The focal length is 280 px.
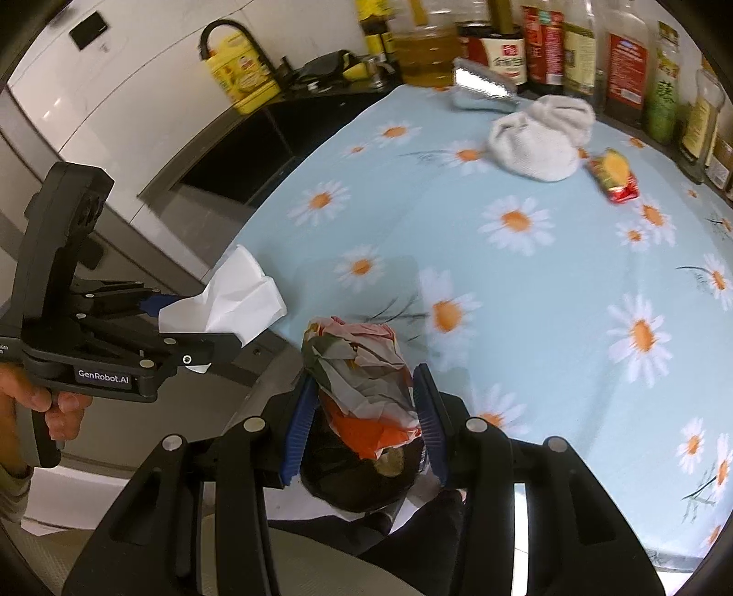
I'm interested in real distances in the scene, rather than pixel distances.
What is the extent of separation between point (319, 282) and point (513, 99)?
0.311 metres

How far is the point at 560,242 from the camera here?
17.0 centimetres

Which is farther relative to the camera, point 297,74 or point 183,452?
point 297,74

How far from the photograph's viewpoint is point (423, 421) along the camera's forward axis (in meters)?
0.095

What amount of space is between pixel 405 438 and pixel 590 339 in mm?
136

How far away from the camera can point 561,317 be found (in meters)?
0.148

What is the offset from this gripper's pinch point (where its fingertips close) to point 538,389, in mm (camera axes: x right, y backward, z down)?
(101, -7, 13)

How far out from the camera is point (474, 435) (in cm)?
6.9

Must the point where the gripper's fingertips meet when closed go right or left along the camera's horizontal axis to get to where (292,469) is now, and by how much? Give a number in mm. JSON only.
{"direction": "left", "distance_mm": 22}

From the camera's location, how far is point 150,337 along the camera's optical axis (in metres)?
0.112

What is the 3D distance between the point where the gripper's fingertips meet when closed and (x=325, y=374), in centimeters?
3.0

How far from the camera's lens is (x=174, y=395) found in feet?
2.835

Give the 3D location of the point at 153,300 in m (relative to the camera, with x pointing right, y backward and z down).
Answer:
(-0.160, -0.170, -0.003)

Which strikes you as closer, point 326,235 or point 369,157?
point 326,235

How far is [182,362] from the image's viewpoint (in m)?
0.123

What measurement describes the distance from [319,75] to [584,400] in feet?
2.321

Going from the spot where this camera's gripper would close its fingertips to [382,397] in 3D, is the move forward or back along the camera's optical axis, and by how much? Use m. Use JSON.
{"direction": "back", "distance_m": 0.027}

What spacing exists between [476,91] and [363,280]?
0.269 metres

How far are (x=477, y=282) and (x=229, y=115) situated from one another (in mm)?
745

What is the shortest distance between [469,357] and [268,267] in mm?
188

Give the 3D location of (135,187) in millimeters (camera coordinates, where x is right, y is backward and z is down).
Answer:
(-563, -480, -288)

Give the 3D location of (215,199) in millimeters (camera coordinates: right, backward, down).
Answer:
(-226, -365, -160)

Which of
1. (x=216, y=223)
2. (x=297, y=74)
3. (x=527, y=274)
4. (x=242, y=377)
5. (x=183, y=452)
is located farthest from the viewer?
(x=242, y=377)

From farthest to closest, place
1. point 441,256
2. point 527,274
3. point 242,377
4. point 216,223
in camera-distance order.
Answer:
point 242,377
point 216,223
point 441,256
point 527,274

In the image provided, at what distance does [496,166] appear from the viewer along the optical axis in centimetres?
22.2

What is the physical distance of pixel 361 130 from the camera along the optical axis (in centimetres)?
31.7

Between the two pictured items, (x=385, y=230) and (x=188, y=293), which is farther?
(x=188, y=293)
